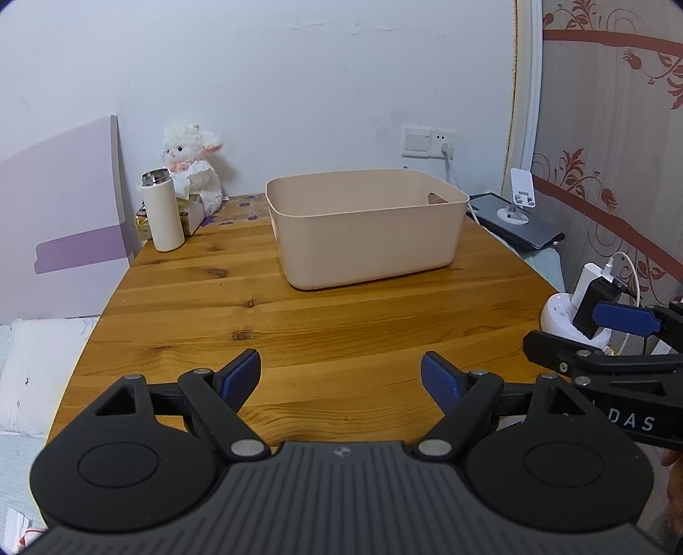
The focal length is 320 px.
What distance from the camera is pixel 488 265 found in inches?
20.04

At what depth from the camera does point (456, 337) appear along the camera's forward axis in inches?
14.31

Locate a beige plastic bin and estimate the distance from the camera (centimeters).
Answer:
[367, 226], 39.2 centimeters

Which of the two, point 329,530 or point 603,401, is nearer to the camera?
point 329,530

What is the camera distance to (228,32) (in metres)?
0.564

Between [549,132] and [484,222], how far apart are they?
0.404 meters

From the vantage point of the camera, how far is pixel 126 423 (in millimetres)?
58

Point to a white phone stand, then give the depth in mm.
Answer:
(519, 214), 809 mm

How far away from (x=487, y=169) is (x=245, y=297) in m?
0.881

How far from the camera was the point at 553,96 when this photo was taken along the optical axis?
0.702 metres

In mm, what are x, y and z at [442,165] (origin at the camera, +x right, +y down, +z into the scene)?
(305, -346, 894)

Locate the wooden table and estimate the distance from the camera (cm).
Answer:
(299, 325), 38.3 cm

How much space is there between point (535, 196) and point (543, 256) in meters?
0.299

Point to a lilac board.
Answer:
(64, 222)

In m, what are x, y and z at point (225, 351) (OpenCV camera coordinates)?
(-0.134, 0.083, 0.340)

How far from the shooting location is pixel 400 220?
0.401 m

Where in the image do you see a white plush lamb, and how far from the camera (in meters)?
(192, 171), 0.622 meters

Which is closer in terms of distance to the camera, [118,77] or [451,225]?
[451,225]

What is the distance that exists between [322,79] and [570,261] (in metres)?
0.872

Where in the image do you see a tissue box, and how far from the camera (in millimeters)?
(192,214), 605 millimeters

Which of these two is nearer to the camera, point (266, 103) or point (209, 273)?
point (209, 273)

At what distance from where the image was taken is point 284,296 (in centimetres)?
43.1

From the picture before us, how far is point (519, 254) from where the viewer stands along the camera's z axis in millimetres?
726
